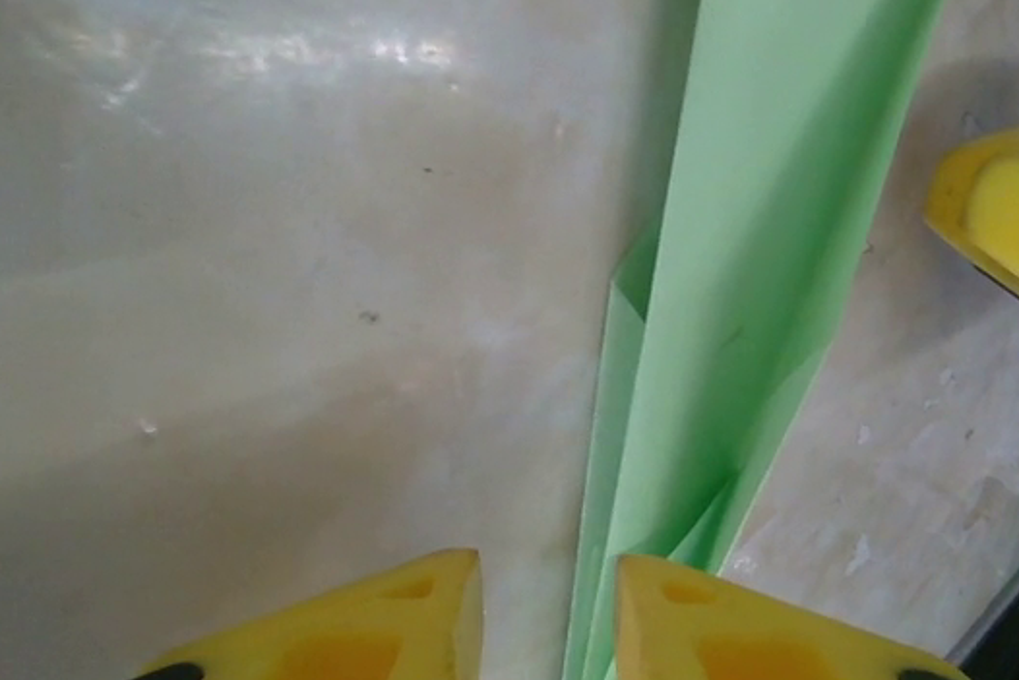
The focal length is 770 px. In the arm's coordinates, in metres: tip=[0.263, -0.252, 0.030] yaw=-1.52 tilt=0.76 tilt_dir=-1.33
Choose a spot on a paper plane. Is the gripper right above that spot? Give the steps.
Paper plane: at (770, 210)
Where the gripper would land: (465, 531)
Offset right in the image: about 0.066 m
Offset up in the image: about 0.037 m
Image right, in the arm's axes = (cos(yaw), sin(yaw)) = (cos(-1.52), sin(-1.52)) = (0.051, -0.999)
Image up, in the arm's axes = (-sin(yaw), cos(yaw)) = (0.999, 0.051)
Move = offset right * image right + offset up * image up = 0.066 * (0.051, -0.999) + 0.037 * (0.999, 0.051) = (0.040, -0.064) m
Goal = tip + move = (0.263, -0.252) + (0.040, -0.064) = (0.303, -0.316) m
Distance to move = sqrt(0.040^2 + (-0.064)^2) = 0.075 m
Lined up (within 0.02 m)? 0.075 >= 0.02, so no
